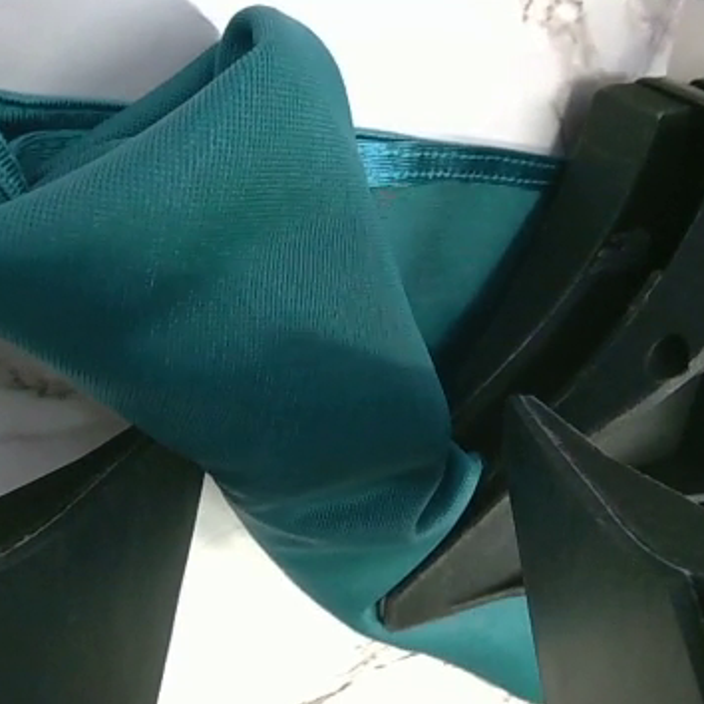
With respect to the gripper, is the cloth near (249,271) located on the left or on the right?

Left.

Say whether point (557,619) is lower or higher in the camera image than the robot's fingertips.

Lower.

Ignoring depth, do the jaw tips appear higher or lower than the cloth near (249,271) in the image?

Lower.

